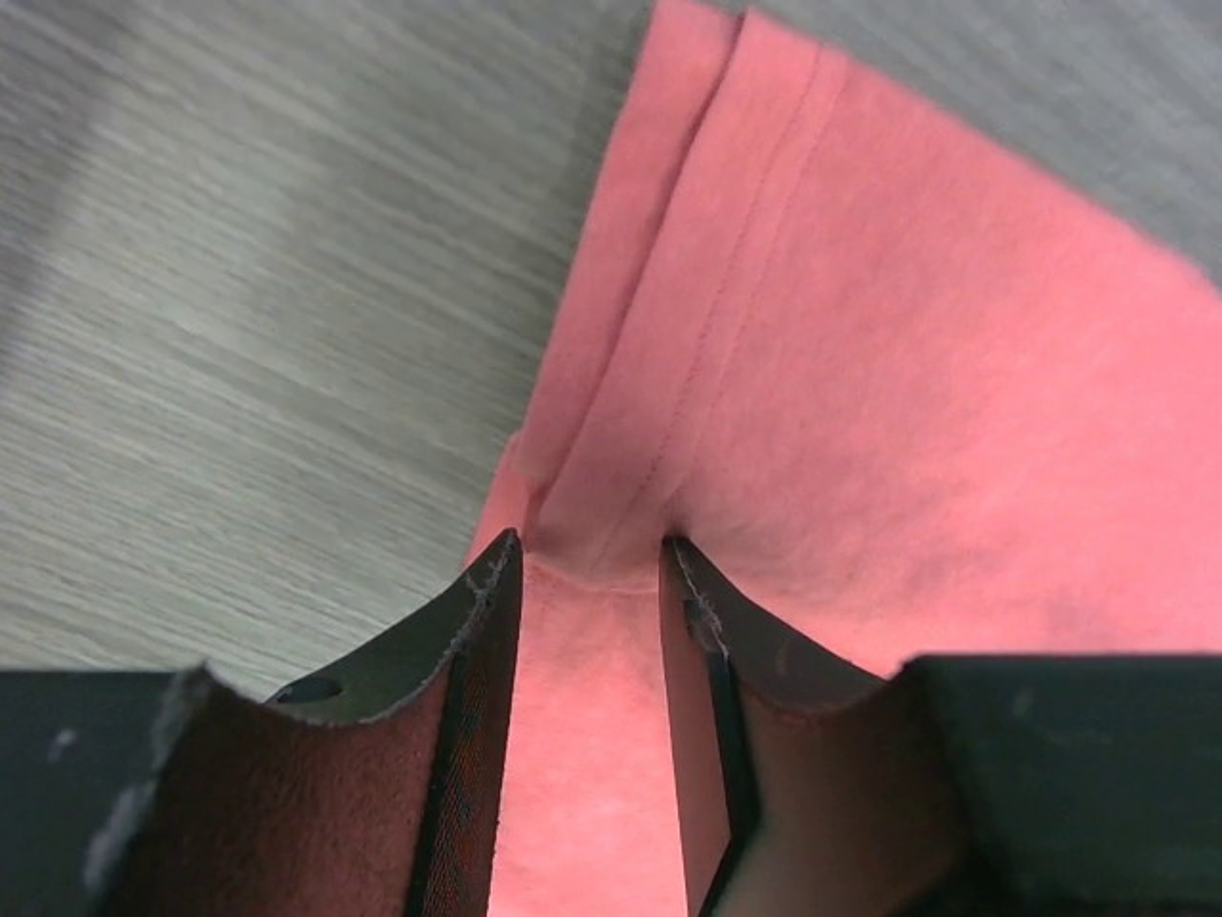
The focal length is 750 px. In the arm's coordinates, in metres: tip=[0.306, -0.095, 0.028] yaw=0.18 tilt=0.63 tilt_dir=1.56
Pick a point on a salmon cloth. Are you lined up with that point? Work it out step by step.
Salmon cloth: pixel (917, 381)
Where the gripper would land if lowered vertically: (590, 538)
Offset right in the image ≈ 0.070 m
Offset up in the image ≈ 0.032 m
Image right, in the arm's axes = (cos(yaw), sin(yaw)) = (cos(0.18), sin(0.18)) = (0.984, 0.179)
Image up, in the arm's axes = (-sin(yaw), cos(yaw)) = (-0.179, 0.984)
Move = offset right * image right + offset up * image up = 0.070 * (0.984, 0.179) + 0.032 * (-0.179, 0.984) = (0.063, 0.044) m
Target = tip + move = (0.306, -0.095) + (0.063, 0.044) = (0.369, -0.051) m
Length of the move = sqrt(0.063^2 + 0.044^2) = 0.077 m
Lined up (within 0.02 m)? 0.077 >= 0.02, so no
